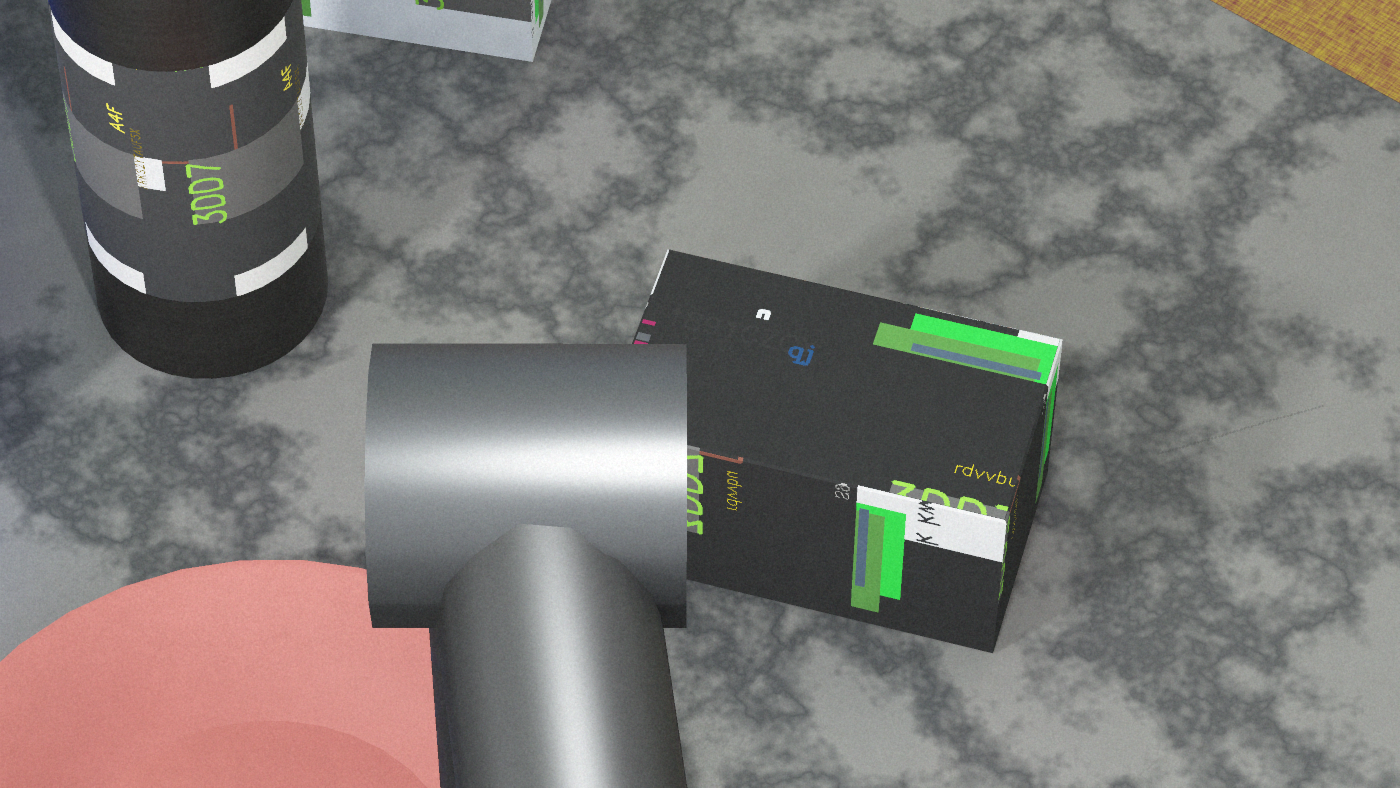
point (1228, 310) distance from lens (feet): 4.8
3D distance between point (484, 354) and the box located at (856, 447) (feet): 1.5
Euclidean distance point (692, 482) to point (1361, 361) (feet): 0.8
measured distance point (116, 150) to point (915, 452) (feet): 0.9
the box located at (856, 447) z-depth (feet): 4.4
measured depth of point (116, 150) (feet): 4.5
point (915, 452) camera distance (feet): 4.4
